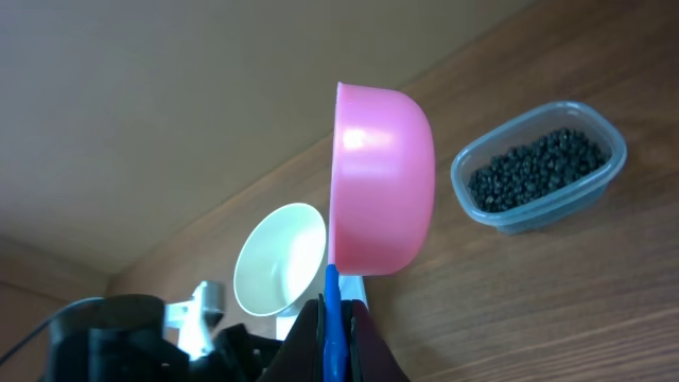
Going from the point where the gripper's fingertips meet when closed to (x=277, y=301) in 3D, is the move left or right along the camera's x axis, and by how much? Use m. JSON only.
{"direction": "left", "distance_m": 0.087}

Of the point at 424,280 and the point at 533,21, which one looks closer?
the point at 424,280

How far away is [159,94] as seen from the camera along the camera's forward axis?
2.098 feet

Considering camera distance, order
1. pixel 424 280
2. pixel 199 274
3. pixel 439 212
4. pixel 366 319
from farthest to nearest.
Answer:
pixel 199 274, pixel 439 212, pixel 424 280, pixel 366 319

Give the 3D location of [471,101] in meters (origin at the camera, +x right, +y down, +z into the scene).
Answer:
(0.221, -0.145, 0.560)

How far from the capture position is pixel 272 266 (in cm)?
54.6

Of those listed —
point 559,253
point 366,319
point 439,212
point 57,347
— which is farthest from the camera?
point 439,212

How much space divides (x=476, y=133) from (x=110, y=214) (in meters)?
0.856

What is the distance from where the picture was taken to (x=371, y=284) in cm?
48.6

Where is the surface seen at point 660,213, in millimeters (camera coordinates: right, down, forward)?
(320, 23, 337)

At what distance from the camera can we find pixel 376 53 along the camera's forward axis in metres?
0.630

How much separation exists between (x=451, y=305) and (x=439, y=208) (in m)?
0.137

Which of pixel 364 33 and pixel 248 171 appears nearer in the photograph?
pixel 364 33

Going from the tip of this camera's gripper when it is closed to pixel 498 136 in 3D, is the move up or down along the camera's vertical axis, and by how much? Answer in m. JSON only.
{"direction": "up", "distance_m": 0.099}

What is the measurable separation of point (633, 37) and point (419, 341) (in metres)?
0.485

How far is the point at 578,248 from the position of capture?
1.184 ft

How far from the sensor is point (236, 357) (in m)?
0.293

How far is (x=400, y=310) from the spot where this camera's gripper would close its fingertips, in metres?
0.376

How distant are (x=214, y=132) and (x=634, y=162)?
2.221 ft

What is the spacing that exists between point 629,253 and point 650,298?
45 millimetres

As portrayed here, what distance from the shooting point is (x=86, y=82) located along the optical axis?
0.605m

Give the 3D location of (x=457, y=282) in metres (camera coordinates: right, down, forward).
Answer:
(0.148, 0.113, 0.417)

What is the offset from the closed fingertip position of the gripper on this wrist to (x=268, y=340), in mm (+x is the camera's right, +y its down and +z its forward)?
(-70, 123, 267)

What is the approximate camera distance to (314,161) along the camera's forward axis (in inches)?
28.70

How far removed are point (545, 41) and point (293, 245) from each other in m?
0.510

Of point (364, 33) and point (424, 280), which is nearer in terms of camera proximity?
point (424, 280)

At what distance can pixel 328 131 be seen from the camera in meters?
0.746
